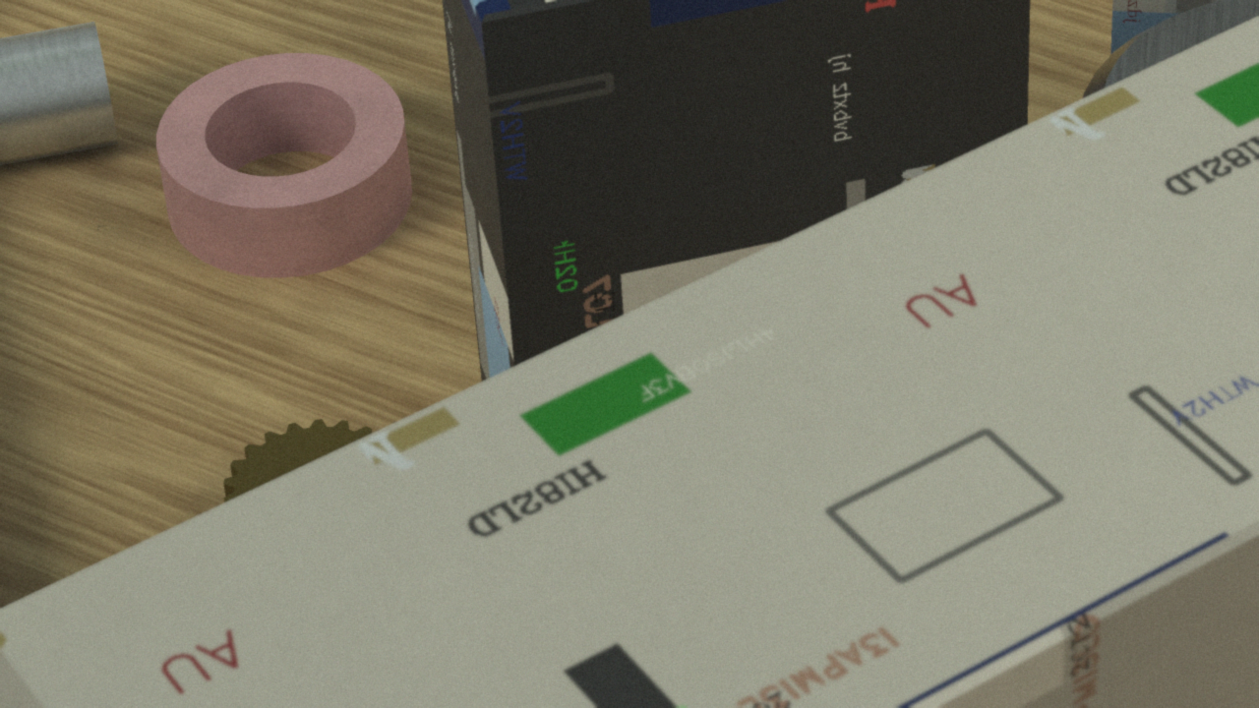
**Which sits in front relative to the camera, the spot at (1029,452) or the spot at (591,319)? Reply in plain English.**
the spot at (1029,452)

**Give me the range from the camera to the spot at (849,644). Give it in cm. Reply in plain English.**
That's 33.3cm.

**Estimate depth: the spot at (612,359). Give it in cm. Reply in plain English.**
36.2cm from the camera.

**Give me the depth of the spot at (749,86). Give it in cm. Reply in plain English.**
Looks like 62.2cm.

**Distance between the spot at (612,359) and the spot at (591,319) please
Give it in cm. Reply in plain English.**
Approximately 28.3cm.

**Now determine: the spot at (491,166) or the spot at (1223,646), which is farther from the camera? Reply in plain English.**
The spot at (491,166) is further.

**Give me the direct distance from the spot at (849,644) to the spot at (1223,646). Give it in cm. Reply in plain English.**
Roughly 3.7cm.

